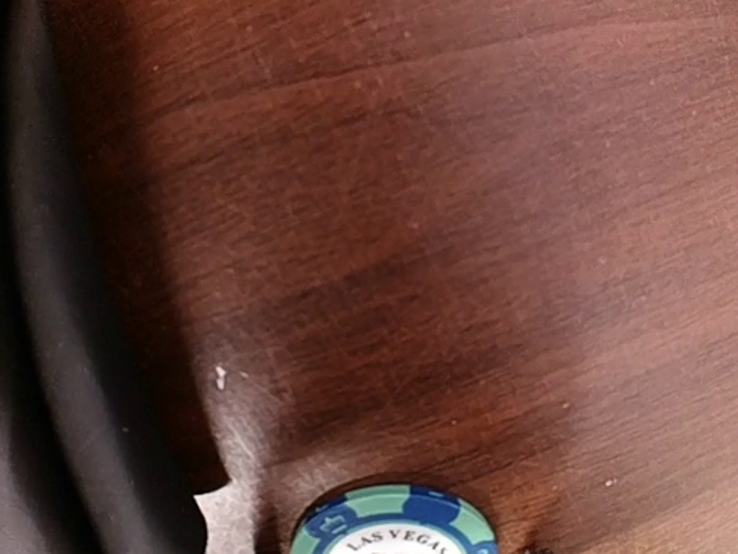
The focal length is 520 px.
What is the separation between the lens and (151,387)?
7.8cm

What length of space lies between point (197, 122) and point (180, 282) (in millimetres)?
23

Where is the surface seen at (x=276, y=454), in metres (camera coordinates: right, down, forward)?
(-0.016, 0.029, 0.082)

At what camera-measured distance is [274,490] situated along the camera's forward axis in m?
0.084

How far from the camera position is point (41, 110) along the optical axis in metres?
0.050

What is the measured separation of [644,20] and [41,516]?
11.6cm

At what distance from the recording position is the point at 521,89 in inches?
2.56

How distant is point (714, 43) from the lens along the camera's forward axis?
2.43 inches

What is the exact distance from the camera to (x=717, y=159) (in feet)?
0.220

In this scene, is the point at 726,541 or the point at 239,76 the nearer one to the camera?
the point at 239,76

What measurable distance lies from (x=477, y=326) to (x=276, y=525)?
0.170ft

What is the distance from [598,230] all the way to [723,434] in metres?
0.054

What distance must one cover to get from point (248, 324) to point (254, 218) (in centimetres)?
1.6

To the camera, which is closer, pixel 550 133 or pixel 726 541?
pixel 550 133

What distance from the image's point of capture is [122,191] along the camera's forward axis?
69mm

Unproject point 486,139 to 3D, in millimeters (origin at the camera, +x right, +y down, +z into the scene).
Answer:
(16, -19, 67)

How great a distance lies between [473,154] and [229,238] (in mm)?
36

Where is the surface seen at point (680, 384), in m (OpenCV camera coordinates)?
(0.055, 0.019, 0.079)

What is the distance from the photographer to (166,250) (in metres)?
0.071

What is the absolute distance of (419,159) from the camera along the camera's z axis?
2.68 inches
